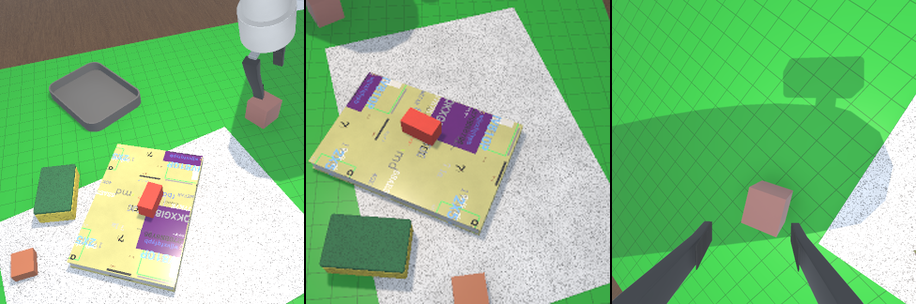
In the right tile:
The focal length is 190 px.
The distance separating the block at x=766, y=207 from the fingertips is 2in.
